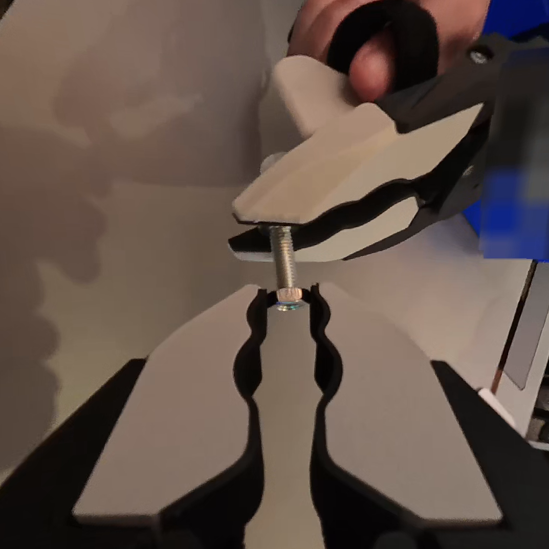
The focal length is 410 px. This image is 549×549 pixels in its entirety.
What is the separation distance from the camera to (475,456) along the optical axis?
2.66 inches

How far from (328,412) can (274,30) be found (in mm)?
271

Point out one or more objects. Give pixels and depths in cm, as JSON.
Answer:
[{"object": "nut", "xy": [289, 306], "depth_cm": 14.3}]

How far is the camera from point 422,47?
150 millimetres

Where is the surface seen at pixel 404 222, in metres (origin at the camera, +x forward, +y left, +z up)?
(0.200, -0.064, 0.023)

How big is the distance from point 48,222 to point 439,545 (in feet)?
0.675

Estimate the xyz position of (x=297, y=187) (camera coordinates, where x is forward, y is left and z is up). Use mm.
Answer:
(138, -8, 27)

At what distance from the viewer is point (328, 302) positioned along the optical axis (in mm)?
115

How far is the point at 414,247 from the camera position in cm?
39.4

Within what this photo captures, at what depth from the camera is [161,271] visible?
238mm

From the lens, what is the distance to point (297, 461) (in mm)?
308

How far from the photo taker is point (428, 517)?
5.8 cm

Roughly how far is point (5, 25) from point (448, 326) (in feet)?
1.404

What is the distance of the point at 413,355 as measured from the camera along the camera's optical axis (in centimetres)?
9.3
